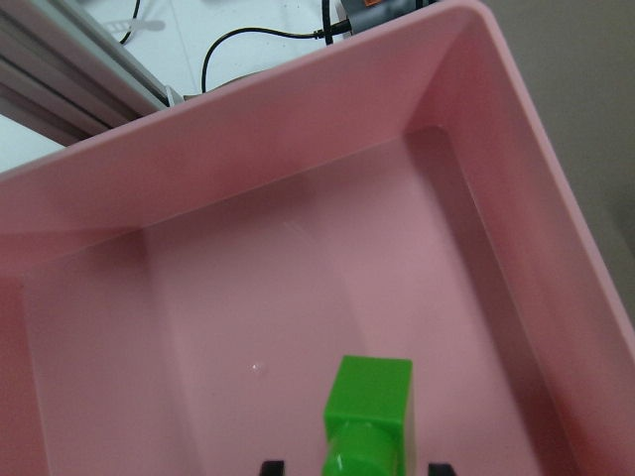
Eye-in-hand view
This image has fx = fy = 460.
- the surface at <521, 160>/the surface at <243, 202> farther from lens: The surface at <243, 202>
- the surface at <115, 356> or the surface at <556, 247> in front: The surface at <556, 247>
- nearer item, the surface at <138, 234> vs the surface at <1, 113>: The surface at <1, 113>
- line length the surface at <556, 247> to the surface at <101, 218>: 246 mm
